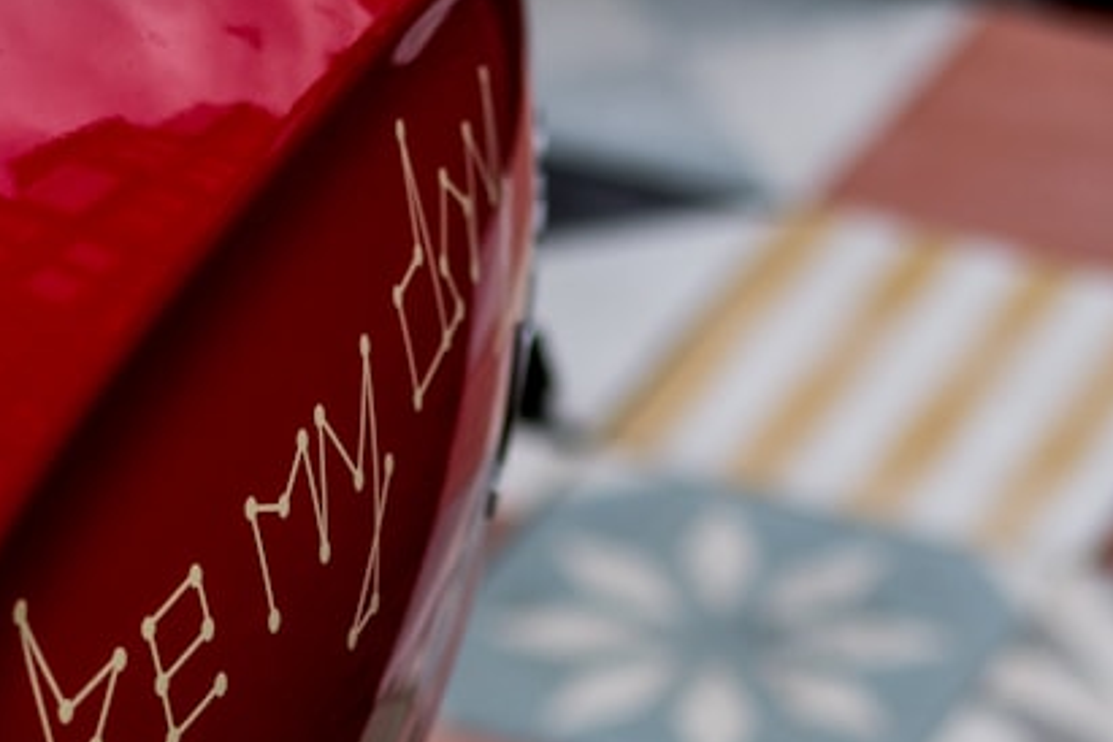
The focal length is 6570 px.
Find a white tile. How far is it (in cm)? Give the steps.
Position in the image: (629, 299)
Endpoints: (553, 369), (754, 215)
Size in the image = √((754 - 553)² + (369 - 215)²) = 253 px
Real size ≈ 10.0 cm
Distance from the camera = focal length × real size / size in the image = 6570 × 10.0 / 253 = 259.7 cm
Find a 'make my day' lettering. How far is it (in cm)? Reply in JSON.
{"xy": [182, 621], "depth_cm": 155.1}
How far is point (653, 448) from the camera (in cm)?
249.3
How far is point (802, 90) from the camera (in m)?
2.734
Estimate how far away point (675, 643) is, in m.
2.376
